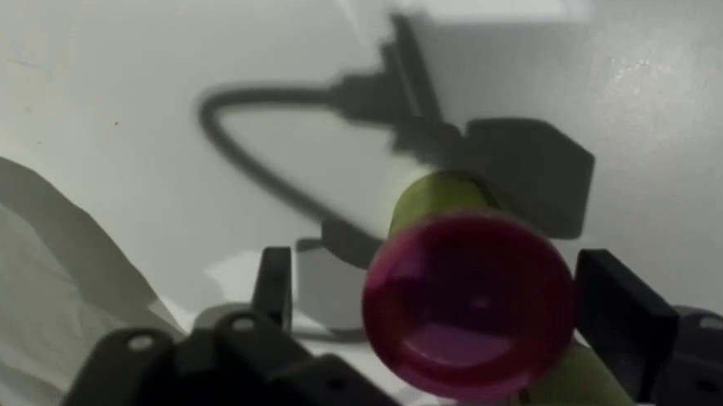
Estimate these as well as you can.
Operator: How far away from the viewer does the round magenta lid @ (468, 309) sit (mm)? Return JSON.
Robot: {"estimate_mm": 155}
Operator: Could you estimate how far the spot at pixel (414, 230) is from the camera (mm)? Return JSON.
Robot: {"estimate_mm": 149}
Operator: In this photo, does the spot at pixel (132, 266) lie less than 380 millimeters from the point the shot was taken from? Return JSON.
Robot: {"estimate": true}
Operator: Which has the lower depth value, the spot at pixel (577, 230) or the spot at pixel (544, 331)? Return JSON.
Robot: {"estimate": "spot at pixel (544, 331)"}
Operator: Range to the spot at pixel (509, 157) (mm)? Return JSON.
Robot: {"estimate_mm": 192}
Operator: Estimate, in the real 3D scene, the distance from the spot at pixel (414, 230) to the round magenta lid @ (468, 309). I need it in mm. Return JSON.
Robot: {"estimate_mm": 25}
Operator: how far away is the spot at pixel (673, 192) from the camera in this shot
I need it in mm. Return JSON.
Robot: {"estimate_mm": 193}
